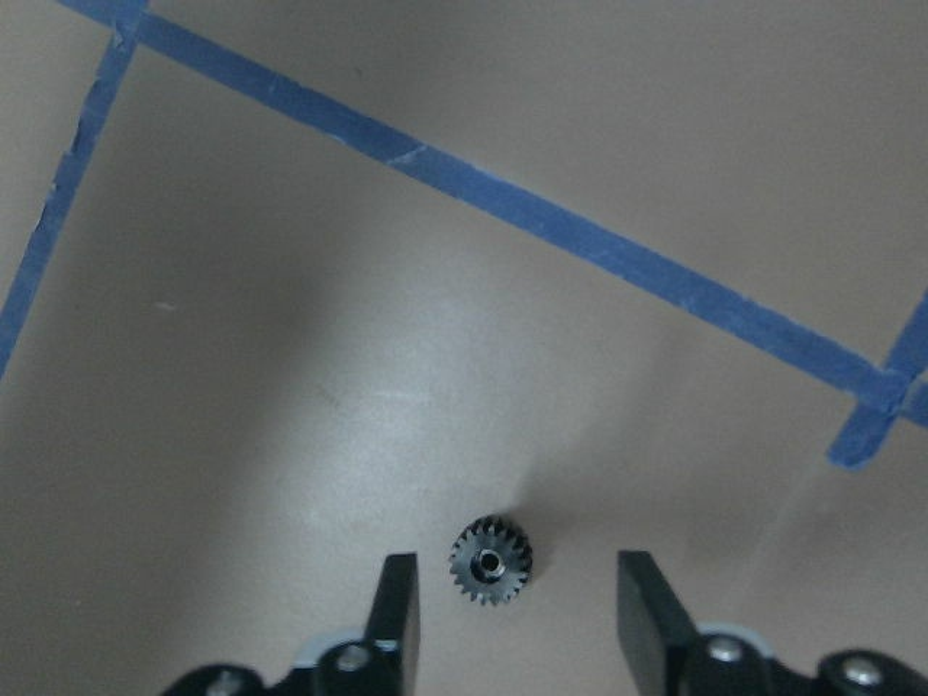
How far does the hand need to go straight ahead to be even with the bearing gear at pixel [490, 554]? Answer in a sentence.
In the pointing direction, the distance still to close between the jaws and the bearing gear at pixel [490, 554] is 2.5 centimetres.
